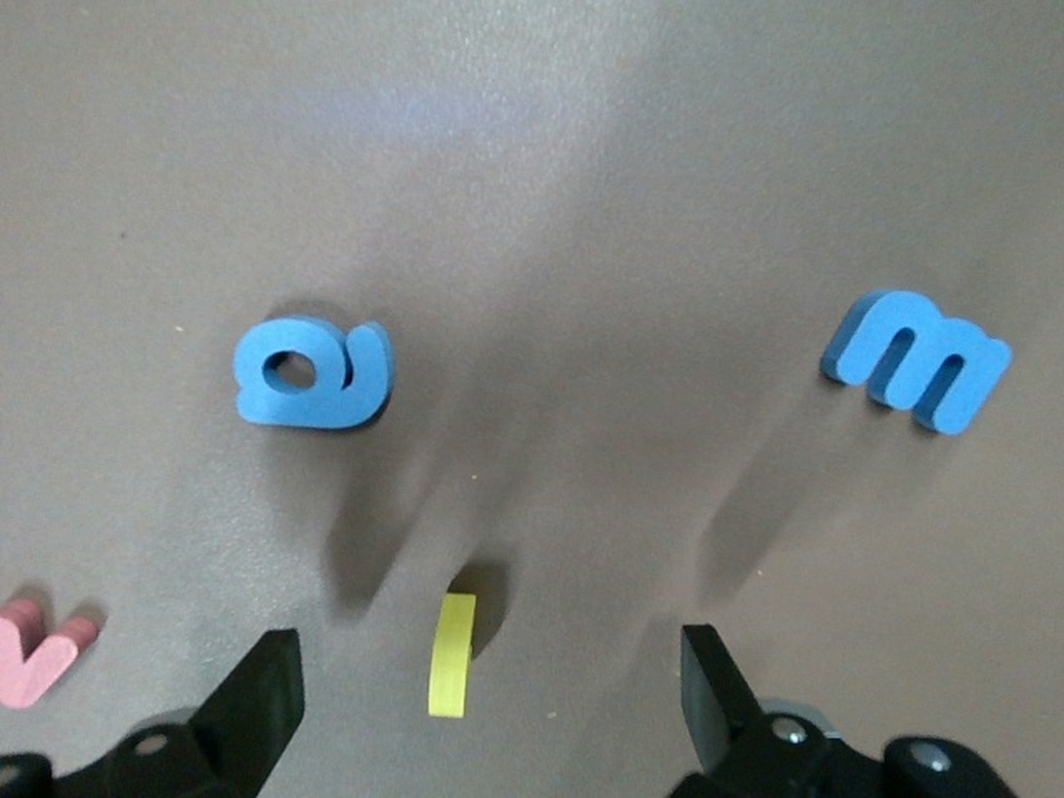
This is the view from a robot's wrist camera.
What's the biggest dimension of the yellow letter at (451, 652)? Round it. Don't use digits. Three centimetres.
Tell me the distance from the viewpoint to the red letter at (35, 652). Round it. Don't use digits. Fifteen centimetres.
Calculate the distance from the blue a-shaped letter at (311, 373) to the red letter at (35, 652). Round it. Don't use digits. Ten centimetres.
